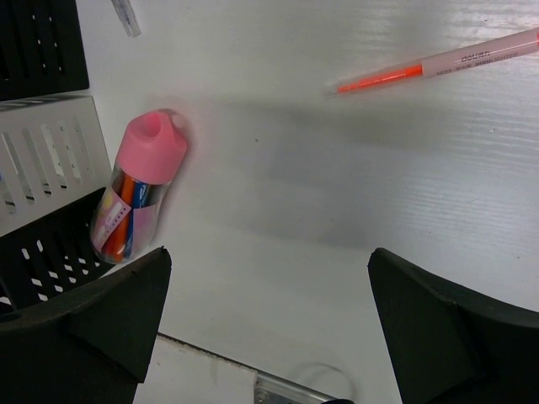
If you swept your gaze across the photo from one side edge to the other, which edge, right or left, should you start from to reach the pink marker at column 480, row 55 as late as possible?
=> left
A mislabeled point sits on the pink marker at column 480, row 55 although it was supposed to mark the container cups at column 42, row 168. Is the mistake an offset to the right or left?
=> right
